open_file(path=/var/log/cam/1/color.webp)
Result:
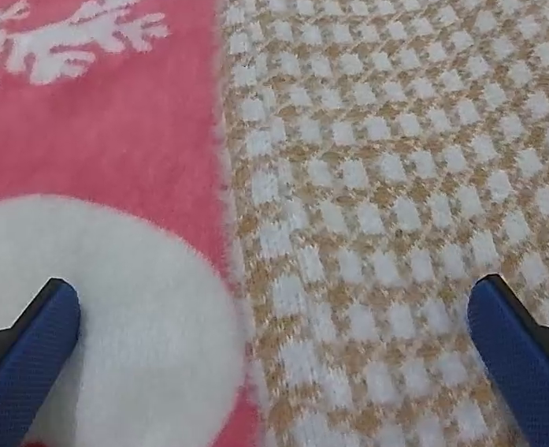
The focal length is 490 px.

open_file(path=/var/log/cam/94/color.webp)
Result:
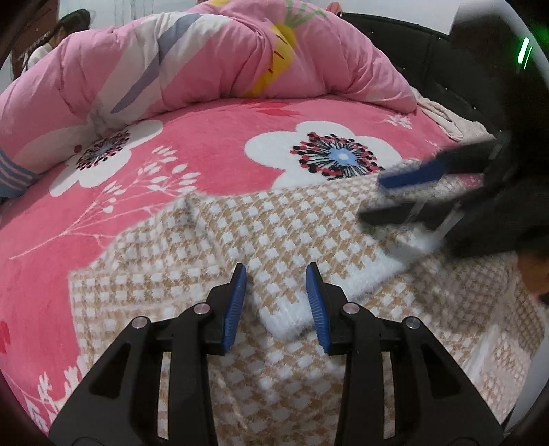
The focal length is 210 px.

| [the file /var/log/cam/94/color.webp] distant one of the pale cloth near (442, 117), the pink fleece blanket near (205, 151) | The pale cloth. |
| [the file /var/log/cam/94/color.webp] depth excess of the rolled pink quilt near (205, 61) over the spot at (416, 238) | 5.8 inches. |
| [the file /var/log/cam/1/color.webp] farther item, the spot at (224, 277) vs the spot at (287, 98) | The spot at (287, 98). |
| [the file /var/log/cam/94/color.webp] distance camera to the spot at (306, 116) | 14.2 inches. |
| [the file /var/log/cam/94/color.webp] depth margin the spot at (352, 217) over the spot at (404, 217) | 1.8 inches. |
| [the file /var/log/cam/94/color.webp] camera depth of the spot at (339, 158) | 10.6 inches. |
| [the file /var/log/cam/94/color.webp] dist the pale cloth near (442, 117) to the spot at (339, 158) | 22.5 inches. |
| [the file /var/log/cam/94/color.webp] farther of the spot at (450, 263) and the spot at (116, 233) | The spot at (116, 233). |
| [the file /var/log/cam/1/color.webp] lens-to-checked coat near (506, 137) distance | 4.9 inches. |
